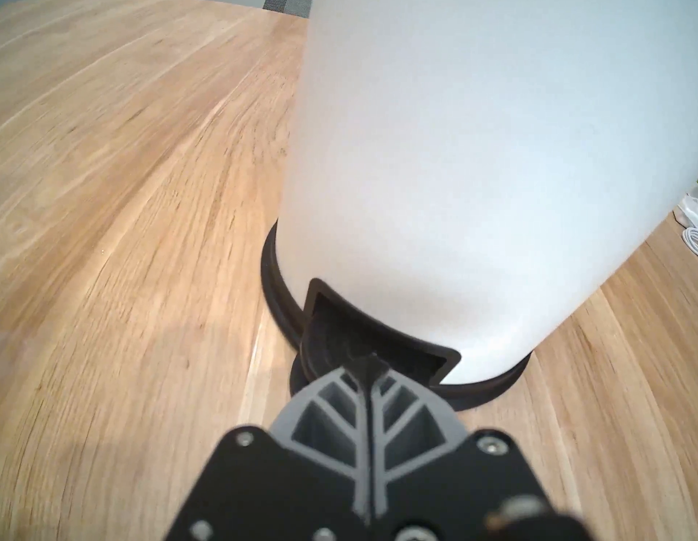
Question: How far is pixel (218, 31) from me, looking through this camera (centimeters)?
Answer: 51 cm, roughly.

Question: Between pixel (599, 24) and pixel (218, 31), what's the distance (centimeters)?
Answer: Straight line: 60 cm.

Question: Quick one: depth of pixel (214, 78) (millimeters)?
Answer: It's about 376 mm away.

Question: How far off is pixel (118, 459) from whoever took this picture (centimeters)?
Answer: 13 cm or so.

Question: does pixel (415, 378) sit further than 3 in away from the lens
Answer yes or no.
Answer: yes

